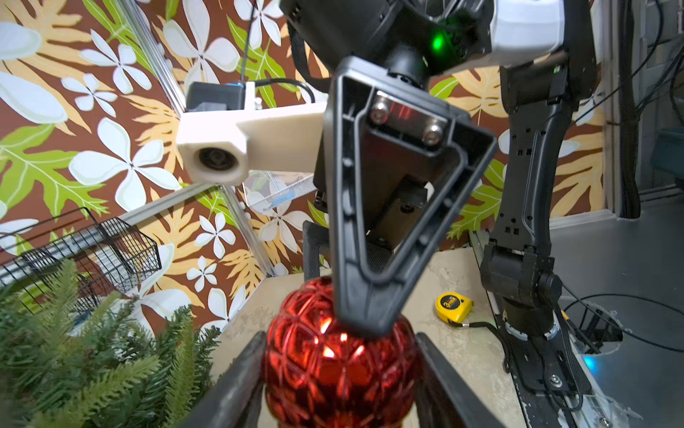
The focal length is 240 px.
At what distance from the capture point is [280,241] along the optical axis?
2.962ft

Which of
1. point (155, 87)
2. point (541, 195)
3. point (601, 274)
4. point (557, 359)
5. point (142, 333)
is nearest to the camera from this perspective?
point (142, 333)

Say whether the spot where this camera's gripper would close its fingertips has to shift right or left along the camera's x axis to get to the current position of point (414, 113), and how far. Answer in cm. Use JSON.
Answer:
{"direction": "right", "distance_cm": 2.7}

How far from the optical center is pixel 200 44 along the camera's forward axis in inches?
26.73

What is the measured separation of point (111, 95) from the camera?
0.61 metres

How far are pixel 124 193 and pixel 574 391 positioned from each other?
91.7 cm

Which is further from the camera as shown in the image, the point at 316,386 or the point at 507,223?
the point at 507,223

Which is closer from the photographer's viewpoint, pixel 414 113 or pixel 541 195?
pixel 414 113

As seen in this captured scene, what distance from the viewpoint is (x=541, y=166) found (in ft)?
0.99

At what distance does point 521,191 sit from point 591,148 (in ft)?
1.17

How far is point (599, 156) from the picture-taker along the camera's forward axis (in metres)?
0.51

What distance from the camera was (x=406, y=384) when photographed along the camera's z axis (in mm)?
72

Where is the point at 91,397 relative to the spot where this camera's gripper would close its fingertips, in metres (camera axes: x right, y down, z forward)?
(-0.176, 0.072, 0.074)

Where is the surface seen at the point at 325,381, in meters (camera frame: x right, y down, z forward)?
(-0.004, 0.043, 0.066)

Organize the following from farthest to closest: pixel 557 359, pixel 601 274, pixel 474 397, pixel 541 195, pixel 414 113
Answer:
1. pixel 601 274
2. pixel 557 359
3. pixel 541 195
4. pixel 414 113
5. pixel 474 397

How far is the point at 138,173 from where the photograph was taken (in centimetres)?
63.3

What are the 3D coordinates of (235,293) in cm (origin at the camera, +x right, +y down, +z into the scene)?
(-36.1, 26.3, 82.3)

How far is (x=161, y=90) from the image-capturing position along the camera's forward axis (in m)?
0.74

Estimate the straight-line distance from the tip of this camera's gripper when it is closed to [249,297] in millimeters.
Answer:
824

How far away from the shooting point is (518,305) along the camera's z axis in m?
0.35

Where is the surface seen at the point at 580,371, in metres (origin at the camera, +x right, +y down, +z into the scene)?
(0.311, 0.194, 0.310)

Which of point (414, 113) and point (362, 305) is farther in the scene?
point (414, 113)

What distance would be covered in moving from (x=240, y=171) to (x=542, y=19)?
0.32 metres

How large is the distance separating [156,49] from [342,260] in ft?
3.19

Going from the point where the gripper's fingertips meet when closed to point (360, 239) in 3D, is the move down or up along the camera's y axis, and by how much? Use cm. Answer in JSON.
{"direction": "up", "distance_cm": 4.3}

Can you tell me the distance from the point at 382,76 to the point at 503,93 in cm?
34.5

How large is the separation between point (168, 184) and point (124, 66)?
31.2 centimetres
